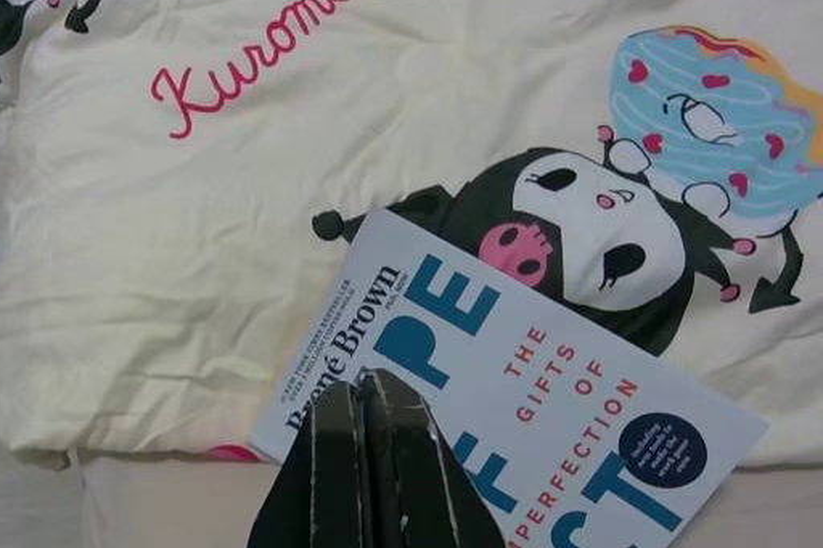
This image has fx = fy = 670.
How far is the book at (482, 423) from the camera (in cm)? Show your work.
True span ≈ 19.0 cm
Opposite edges: (315, 324), (675, 539)
Span in pixels = √((675 - 315)² + (539 - 324)²) = 419 px
Distance = focal length × true span / span in pixels = 670 × 19.0 / 419 = 30.4 cm
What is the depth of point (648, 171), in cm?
36.3
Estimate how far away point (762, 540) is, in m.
0.336
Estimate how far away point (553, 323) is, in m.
0.307
